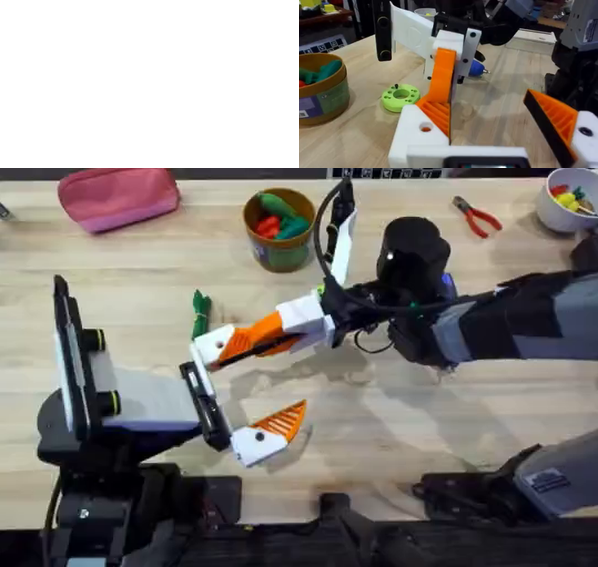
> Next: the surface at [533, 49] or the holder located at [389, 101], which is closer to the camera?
the holder located at [389, 101]
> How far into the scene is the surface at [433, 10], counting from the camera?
around 89.9 cm
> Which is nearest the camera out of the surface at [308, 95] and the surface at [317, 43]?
the surface at [308, 95]
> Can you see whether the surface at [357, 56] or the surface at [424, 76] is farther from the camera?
the surface at [357, 56]
